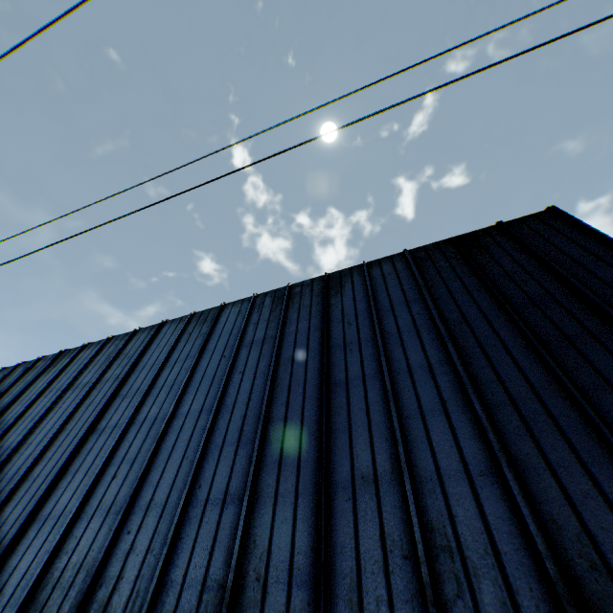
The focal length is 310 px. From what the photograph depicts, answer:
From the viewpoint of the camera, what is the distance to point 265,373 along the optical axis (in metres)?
8.22

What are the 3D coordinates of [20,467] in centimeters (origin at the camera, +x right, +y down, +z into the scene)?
(-823, 465, 883)

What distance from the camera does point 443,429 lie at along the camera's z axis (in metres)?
5.39

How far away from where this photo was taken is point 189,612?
183 inches

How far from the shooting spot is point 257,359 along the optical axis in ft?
28.9

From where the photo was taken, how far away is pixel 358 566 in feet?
14.2

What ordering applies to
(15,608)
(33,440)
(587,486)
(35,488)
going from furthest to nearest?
1. (33,440)
2. (35,488)
3. (15,608)
4. (587,486)

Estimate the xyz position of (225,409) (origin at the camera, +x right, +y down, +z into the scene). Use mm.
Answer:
(-2033, 2586, 7699)

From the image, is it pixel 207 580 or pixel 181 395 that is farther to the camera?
pixel 181 395

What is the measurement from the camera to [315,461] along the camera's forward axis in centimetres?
579

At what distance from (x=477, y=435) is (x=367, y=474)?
1961 millimetres

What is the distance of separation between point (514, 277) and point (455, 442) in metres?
4.76

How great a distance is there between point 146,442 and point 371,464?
5.78 metres

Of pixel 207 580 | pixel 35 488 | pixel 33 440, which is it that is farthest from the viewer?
pixel 33 440

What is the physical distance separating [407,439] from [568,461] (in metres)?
2.24

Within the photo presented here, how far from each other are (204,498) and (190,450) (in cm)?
134

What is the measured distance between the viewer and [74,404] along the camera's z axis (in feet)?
34.3

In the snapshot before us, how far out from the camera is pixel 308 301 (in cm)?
1023

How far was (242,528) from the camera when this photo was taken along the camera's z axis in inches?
205

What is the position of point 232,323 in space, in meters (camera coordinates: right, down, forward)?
(-2.64, 0.60, 10.91)

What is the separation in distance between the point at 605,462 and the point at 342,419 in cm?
398

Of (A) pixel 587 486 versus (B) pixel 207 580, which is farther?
(B) pixel 207 580
